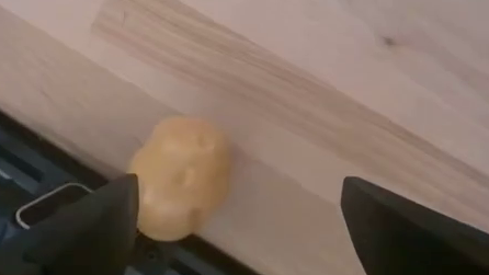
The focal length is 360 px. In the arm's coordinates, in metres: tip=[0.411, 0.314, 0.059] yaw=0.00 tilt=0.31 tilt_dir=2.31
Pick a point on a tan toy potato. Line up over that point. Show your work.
Tan toy potato: at (181, 163)
Spot straight below the gripper: (263, 148)
Gap right in the picture ≈ -0.031 m
Gap up in the picture ≈ 0.000 m
Picture right, in the arm's axes = (cos(yaw), sin(yaw)) = (cos(0.00), sin(0.00)) = (1.000, 0.000)
Picture up, in the arm's axes = (-sin(yaw), cos(yaw)) = (0.000, 1.000)
Move = gap right · picture right + gap up · picture up = -0.031 · (1.000, 0.000) + 0.000 · (0.000, 1.000) = (-0.031, 0.000) m
Goal = tip + move = (0.411, 0.314) + (-0.031, 0.000) = (0.380, 0.314) m
Length of the move = √((-0.031)² + 0.000²) = 0.031 m
Lined up already (within 0.02 m)? 0.031 ≥ 0.02, so no
